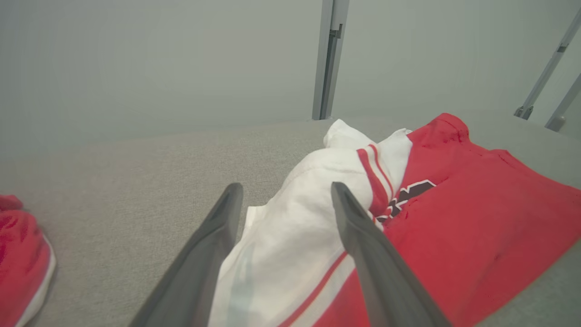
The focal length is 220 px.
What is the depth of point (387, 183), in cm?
17.1
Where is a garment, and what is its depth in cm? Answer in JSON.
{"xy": [287, 268], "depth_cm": 11.9}
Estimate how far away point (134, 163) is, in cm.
27.2
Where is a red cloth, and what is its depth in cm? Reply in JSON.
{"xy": [483, 227], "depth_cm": 16.9}
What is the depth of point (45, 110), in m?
0.481
